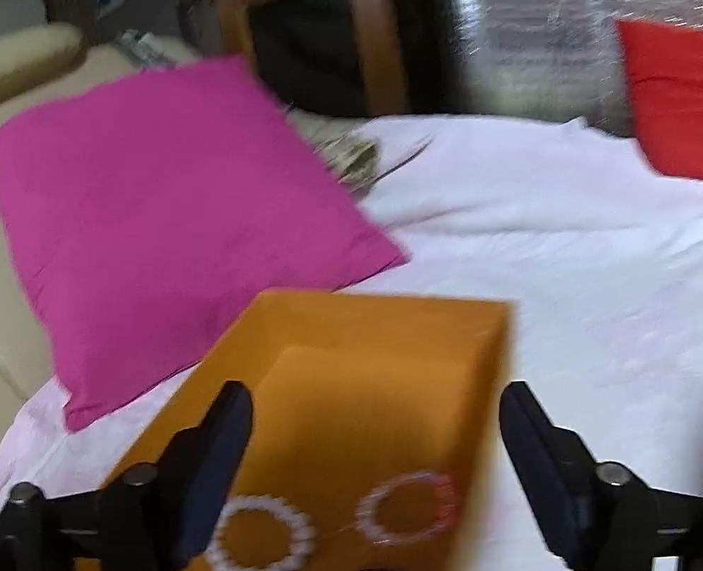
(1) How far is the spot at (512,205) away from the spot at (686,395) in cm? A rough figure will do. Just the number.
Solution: 32
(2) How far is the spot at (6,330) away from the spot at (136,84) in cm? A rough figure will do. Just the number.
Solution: 31
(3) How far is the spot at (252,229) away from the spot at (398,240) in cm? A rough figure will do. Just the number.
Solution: 20
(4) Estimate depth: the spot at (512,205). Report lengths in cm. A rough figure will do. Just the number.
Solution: 50
